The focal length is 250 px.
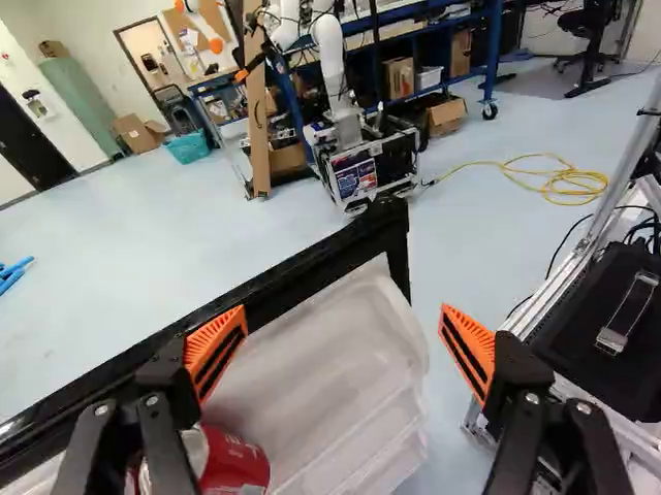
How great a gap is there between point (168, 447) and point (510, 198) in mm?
1786

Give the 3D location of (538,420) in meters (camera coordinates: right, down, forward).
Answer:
(0.078, 0.065, 0.095)

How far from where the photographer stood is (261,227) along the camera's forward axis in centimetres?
184.7

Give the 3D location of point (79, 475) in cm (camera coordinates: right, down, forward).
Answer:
(-8.6, 7.2, 7.6)

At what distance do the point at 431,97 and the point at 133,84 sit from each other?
587.7cm

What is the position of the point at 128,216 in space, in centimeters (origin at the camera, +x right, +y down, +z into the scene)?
(-232.4, -45.2, 268.3)

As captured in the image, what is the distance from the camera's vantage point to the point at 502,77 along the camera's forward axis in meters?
3.167

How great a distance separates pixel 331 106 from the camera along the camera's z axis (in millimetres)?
1402

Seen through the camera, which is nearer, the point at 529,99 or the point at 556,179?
the point at 556,179

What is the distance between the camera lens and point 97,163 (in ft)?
15.999

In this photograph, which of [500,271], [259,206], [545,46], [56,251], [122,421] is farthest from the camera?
[545,46]

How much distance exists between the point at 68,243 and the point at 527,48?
6.461m

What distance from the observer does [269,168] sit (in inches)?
86.55

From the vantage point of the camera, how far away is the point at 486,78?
2.177 m

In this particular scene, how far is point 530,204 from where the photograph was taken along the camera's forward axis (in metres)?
1.379

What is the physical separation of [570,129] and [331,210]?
1.963 m

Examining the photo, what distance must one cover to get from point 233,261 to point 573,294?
1.619m

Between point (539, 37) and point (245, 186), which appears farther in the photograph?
point (539, 37)

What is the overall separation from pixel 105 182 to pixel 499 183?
568.3 cm

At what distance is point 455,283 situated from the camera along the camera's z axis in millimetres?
1123

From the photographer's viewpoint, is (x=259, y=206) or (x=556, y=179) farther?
(x=259, y=206)

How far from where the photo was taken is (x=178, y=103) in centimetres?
350.4

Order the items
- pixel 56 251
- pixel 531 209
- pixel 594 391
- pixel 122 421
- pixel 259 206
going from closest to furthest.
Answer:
1. pixel 122 421
2. pixel 594 391
3. pixel 531 209
4. pixel 259 206
5. pixel 56 251
